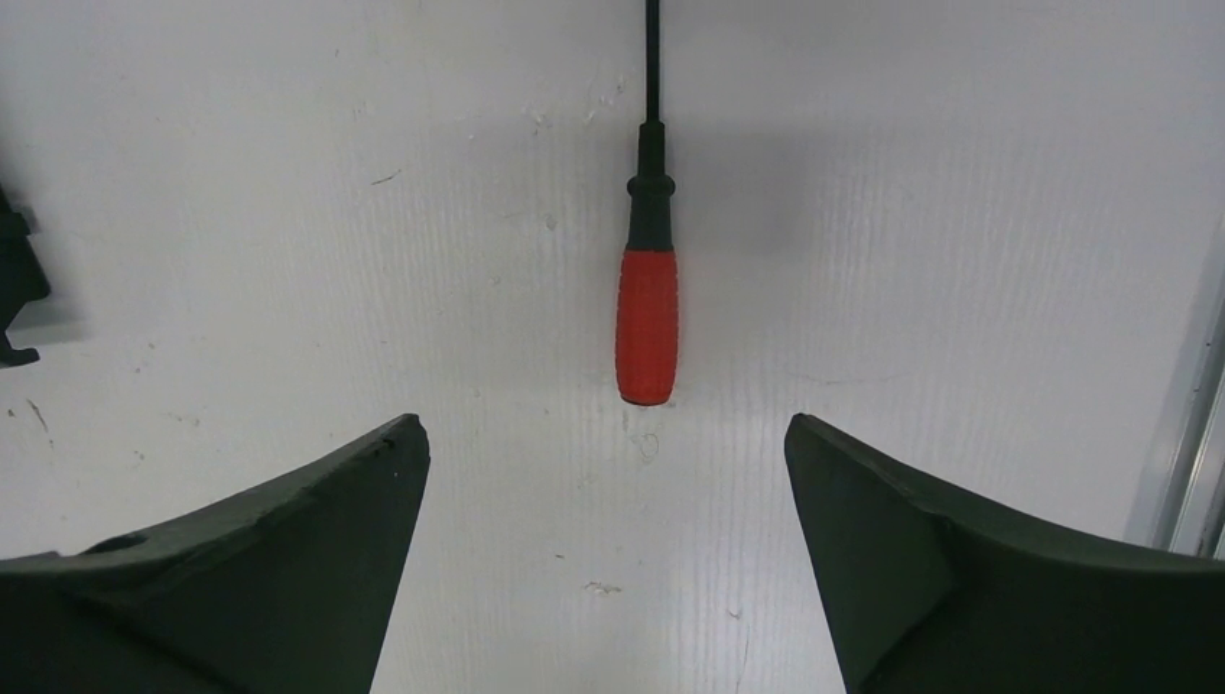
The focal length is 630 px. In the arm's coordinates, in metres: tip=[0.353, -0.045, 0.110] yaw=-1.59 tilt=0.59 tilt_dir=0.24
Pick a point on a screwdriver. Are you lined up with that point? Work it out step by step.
Screwdriver: at (649, 297)
Spot straight below the gripper: (645, 340)
Error right in the image ≈ 0.002 m
Error up in the image ≈ 0.016 m
Image right, in the arm's axes = (cos(yaw), sin(yaw)) = (cos(-1.59), sin(-1.59)) = (-0.019, -1.000)
Image up, in the arm's axes = (-sin(yaw), cos(yaw)) = (1.000, -0.019)
Move = error right × image right + error up × image up = 0.002 × (-0.019, -1.000) + 0.016 × (1.000, -0.019) = (0.016, -0.002) m
Goal = tip + move = (0.353, -0.045) + (0.016, -0.002) = (0.369, -0.047) m
Length of the move = √(0.016² + (-0.002)²) = 0.016 m
Lined up (within 0.02 m)? 0.016 < 0.02, so yes
